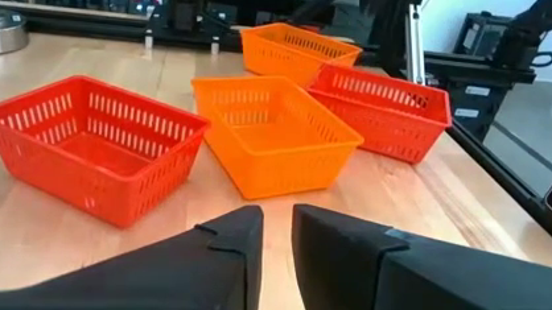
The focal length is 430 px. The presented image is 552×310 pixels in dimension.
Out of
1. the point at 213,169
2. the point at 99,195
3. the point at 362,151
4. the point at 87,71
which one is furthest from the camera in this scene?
the point at 87,71

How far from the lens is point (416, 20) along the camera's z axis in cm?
68.9

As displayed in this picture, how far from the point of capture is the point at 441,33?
3.706 meters

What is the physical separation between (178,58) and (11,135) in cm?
39.3

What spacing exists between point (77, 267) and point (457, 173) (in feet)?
1.314

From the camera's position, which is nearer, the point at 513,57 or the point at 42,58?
the point at 42,58

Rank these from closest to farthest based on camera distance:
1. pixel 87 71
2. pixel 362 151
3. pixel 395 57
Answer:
pixel 362 151, pixel 87 71, pixel 395 57

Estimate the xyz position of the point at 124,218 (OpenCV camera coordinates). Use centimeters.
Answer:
(-11.1, 4.7, 30.5)

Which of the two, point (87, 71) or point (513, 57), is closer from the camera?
point (87, 71)

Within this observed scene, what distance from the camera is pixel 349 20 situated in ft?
3.097

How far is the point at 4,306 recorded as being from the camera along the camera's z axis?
0.034 metres

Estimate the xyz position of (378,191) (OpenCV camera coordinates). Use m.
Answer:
(0.098, 0.036, 0.427)

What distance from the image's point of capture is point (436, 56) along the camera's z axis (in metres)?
0.847

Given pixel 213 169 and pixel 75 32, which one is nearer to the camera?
pixel 213 169

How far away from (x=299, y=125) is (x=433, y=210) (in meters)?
0.158

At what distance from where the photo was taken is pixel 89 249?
11.31 inches

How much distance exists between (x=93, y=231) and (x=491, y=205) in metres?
0.376

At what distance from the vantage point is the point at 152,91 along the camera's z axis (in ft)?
1.781

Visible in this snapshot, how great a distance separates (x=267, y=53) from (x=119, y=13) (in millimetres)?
310

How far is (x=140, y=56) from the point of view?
653mm

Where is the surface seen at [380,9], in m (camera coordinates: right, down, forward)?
(0.128, -0.179, 0.538)

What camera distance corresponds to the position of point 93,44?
0.668 metres

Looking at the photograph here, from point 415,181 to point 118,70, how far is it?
41.3cm
